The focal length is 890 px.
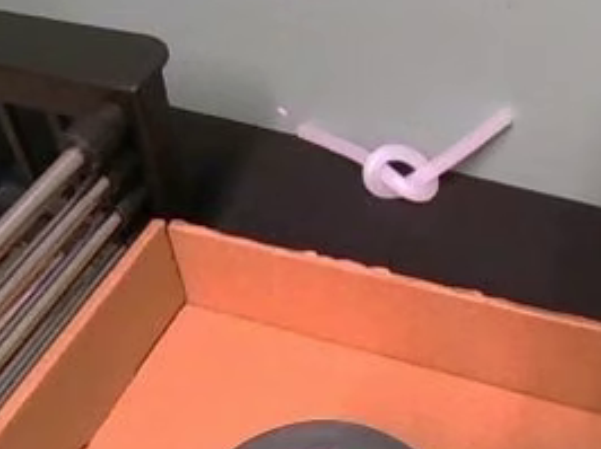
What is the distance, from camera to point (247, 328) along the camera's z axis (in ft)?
1.063

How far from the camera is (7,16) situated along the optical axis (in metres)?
0.331

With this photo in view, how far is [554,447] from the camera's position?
0.273 meters

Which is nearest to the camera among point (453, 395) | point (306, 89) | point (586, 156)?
point (453, 395)

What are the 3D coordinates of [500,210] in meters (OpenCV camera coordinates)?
(0.082, -0.006, 0.359)

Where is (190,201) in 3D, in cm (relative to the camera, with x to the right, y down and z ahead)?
(-4.5, -0.9, 38.4)

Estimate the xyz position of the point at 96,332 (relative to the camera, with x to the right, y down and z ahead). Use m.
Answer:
(-0.063, 0.034, 0.287)

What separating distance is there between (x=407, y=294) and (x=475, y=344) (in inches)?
1.09

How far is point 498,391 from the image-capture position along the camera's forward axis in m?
0.291

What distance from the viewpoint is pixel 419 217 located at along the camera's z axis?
36.0 cm

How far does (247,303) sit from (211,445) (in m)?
0.054

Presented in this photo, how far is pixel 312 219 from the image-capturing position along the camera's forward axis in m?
0.367

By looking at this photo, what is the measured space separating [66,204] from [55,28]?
0.236 feet

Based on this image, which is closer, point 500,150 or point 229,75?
point 500,150

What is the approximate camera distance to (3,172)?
1.215ft

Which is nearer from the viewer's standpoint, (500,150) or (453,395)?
(453,395)

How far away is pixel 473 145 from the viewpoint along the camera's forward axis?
35.5cm

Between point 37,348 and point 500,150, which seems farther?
point 500,150

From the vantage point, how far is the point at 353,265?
28.9 centimetres

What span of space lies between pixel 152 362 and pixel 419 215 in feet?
0.395

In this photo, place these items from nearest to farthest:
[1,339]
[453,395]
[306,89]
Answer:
1. [1,339]
2. [453,395]
3. [306,89]

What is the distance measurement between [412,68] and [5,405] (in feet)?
0.643

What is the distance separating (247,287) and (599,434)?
128mm
